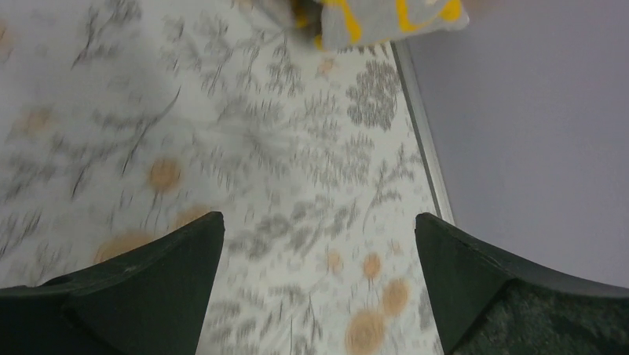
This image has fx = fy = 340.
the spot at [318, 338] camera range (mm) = 254
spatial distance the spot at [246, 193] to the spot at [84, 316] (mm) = 169
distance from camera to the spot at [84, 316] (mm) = 63
